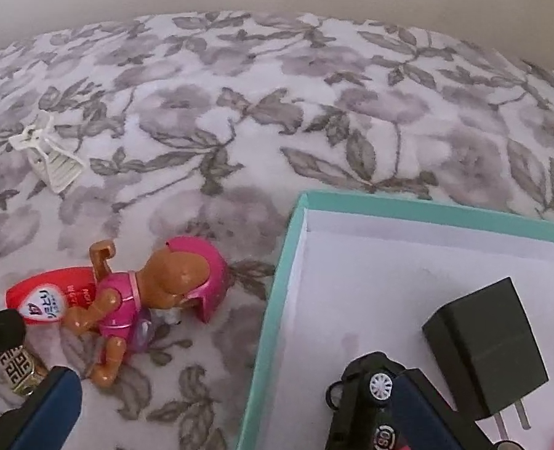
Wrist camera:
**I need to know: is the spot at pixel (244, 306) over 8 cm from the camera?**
yep

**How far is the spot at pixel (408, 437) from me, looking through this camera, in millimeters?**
Depth: 90 mm.

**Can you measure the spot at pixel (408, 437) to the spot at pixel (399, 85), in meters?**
It comes to 0.258 m.

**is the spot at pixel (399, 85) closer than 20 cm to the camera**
nope

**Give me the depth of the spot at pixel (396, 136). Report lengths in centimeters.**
It's 22.9 cm away.

